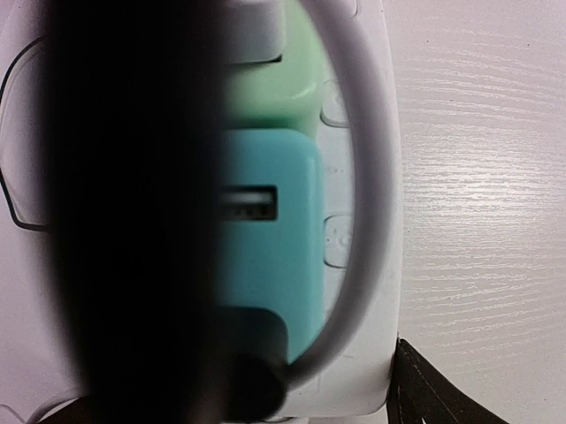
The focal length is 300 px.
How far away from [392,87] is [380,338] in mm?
83

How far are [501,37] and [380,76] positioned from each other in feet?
0.280

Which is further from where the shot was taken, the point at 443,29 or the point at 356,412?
the point at 443,29

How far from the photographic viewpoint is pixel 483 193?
0.103 m

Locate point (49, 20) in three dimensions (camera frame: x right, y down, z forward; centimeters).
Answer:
(-16.0, -13.3, 14.3)

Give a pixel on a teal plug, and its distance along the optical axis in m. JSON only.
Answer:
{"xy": [265, 256], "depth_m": 0.077}

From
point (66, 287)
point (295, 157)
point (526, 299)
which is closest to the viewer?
point (295, 157)

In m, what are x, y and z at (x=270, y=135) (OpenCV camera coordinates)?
(-0.001, -0.019, 0.077)

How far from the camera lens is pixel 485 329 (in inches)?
3.90

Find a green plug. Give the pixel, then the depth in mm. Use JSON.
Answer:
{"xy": [265, 84], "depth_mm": 83}

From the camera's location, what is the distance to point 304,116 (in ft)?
0.274

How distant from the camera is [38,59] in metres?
0.143

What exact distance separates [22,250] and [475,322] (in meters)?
0.249

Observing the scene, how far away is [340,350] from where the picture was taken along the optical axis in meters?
0.086

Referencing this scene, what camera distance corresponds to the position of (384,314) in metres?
0.087

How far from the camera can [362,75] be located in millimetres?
91

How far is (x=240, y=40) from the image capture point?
0.085 metres

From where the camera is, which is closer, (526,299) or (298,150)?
(298,150)

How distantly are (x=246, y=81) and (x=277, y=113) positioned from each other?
15 mm
